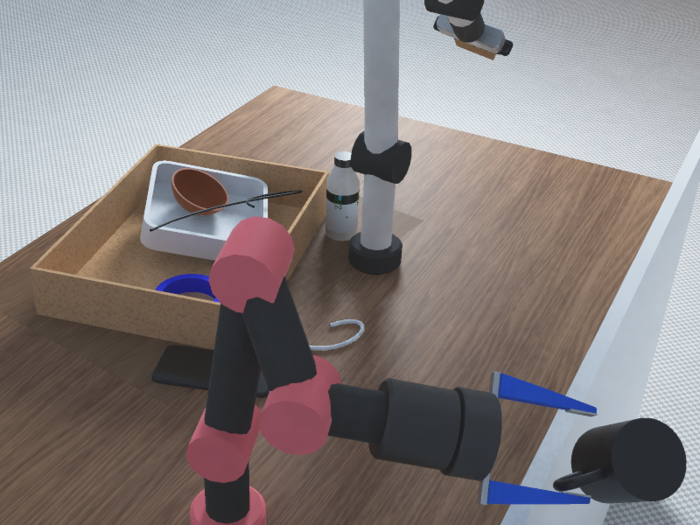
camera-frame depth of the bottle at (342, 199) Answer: 59.6 in.
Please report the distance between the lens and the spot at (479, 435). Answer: 33.5 in.
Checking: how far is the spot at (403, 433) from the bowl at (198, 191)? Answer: 32.3 in.
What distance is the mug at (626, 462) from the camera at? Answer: 34.3 in.
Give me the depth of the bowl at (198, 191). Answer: 61.7 in.
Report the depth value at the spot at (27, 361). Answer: 50.1 in.
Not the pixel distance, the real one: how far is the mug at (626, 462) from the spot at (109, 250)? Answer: 35.2 in.
